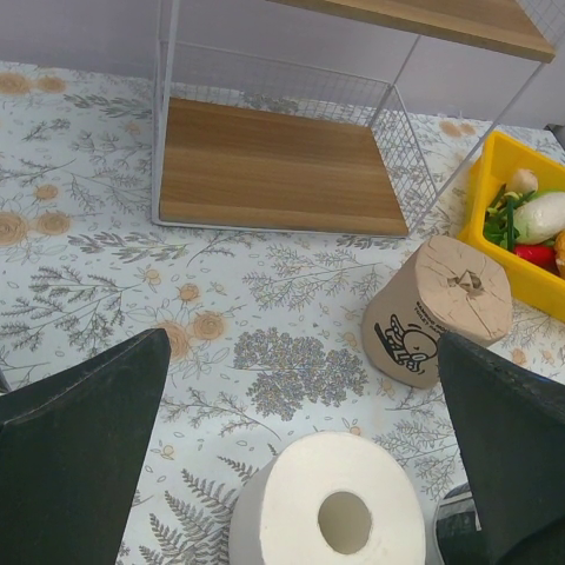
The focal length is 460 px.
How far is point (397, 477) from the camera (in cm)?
30.1
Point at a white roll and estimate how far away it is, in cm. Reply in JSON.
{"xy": [334, 500], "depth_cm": 28.8}
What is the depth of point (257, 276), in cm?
47.2
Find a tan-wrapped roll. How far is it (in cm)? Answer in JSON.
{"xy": [450, 287], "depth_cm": 39.7}
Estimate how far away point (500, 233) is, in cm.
57.0
